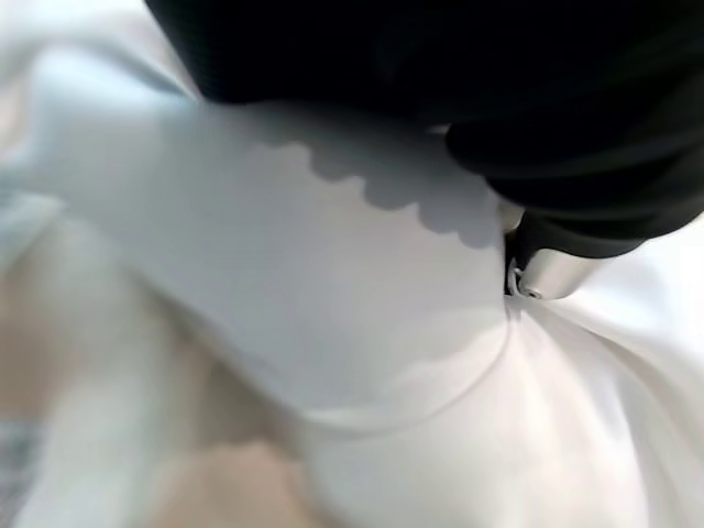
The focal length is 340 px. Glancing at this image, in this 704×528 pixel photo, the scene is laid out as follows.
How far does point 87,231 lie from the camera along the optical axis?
6.26 inches

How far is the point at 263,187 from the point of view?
0.371ft

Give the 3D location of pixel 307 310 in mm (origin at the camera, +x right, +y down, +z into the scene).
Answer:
(-19, 9, 121)

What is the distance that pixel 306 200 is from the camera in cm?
11.1

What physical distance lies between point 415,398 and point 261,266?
0.08 m

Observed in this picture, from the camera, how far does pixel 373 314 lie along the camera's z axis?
121 mm

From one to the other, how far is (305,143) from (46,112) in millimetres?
127

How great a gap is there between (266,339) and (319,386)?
2.8 cm

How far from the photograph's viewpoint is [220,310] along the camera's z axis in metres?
0.13

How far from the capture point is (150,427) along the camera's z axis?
0.16m

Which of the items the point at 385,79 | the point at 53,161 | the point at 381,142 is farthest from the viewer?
the point at 53,161

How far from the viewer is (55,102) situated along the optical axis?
0.14m

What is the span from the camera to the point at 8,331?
0.497 ft

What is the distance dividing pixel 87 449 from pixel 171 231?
0.344 ft

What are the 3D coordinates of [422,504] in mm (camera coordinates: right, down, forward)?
(26, 92, 145)

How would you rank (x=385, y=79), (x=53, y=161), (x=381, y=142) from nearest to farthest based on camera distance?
(x=385, y=79), (x=381, y=142), (x=53, y=161)

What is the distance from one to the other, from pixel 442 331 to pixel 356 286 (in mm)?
39

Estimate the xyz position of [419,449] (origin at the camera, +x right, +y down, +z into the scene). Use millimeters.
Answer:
(25, 68, 143)

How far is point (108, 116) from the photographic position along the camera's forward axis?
0.425 feet

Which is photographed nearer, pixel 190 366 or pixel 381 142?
pixel 381 142

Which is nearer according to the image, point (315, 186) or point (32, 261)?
point (315, 186)

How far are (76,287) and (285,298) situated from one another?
10.9 centimetres
